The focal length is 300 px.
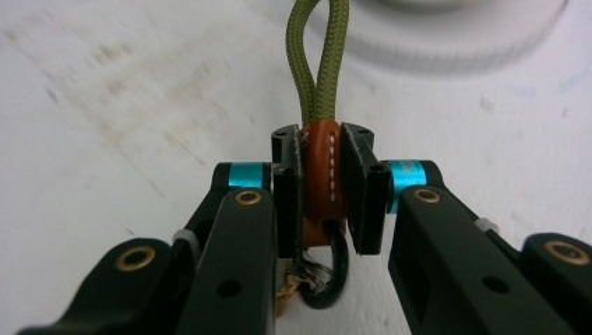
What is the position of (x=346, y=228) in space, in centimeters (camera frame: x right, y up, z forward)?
(1.9, -2.2, 11.0)

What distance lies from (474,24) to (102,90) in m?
0.208

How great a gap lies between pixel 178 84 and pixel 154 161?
0.160 ft

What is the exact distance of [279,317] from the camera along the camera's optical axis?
11.2 cm

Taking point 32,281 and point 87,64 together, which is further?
point 87,64

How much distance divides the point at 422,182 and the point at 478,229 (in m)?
0.023

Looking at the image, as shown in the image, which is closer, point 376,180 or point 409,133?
point 376,180

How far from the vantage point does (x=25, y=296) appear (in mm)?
120

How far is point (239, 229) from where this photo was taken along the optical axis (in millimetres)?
64

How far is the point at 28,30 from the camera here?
197 millimetres

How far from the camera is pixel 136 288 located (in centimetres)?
5.2

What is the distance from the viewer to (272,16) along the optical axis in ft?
0.629

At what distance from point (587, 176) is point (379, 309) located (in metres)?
0.111

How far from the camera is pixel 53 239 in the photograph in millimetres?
130

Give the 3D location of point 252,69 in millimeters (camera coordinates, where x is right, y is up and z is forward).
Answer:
(-25, 55, 171)

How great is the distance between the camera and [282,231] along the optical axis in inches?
3.45

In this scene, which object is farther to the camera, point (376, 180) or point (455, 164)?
point (455, 164)

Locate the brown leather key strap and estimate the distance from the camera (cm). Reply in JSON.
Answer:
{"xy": [323, 173], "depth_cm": 9.9}
